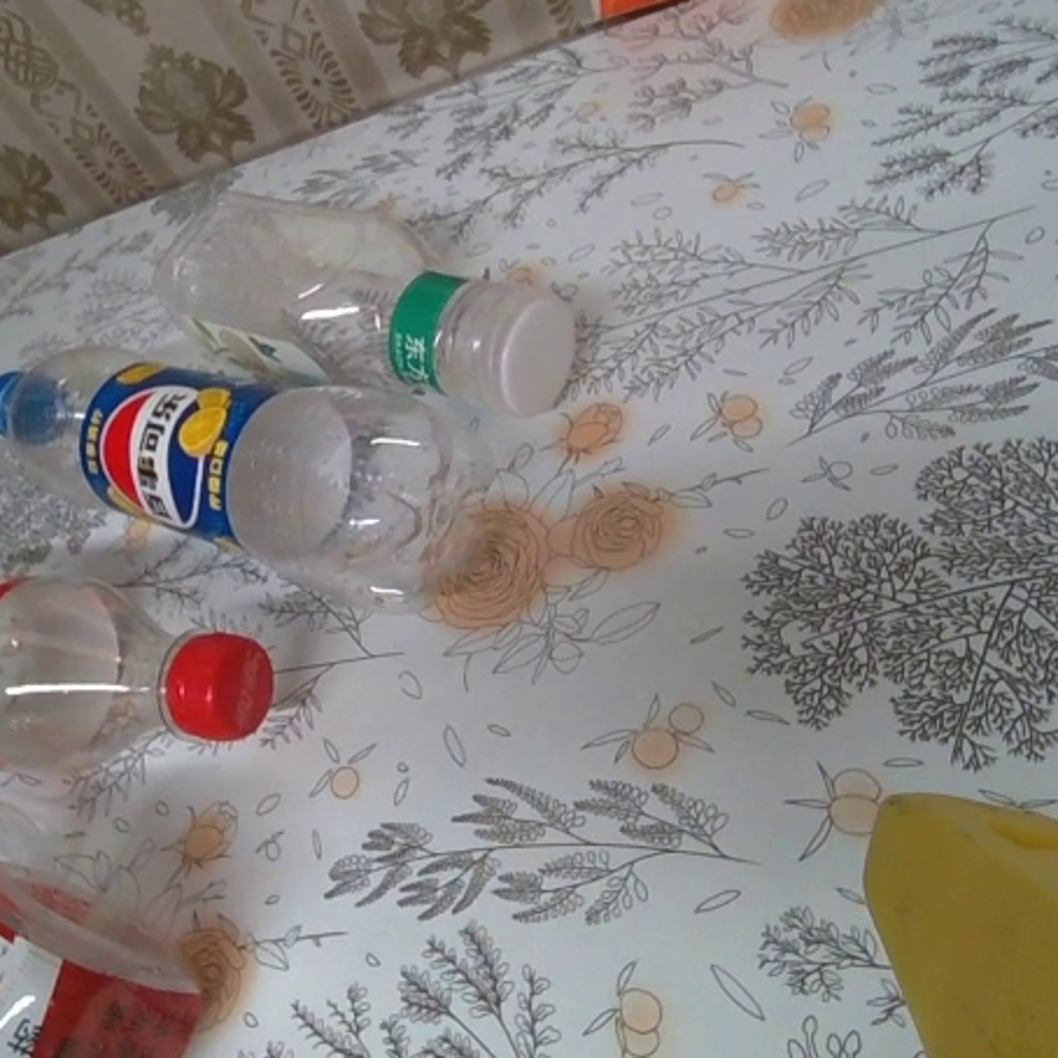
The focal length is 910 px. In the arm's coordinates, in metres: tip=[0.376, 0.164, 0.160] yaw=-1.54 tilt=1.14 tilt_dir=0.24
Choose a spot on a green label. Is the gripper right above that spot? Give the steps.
Green label: pixel (415, 313)
Where the gripper would land: (697, 1022)
Error right in the image ≈ -0.036 m
Error up in the image ≈ 0.194 m
Image right, in the arm's axes = (cos(yaw), sin(yaw)) = (cos(-1.54), sin(-1.54)) = (0.031, -1.000)
Image up, in the arm's axes = (-sin(yaw), cos(yaw)) = (1.000, 0.031)
Move = error right * image right + error up * image up = -0.036 * (0.031, -1.000) + 0.194 * (1.000, 0.031) = (0.193, 0.042) m
New position = tip + move = (0.376, 0.164) + (0.193, 0.042) = (0.569, 0.206) m
Distance to move = sqrt(0.193^2 + 0.042^2) = 0.198 m
Lined up (within 0.02 m)? 0.198 >= 0.02, so no
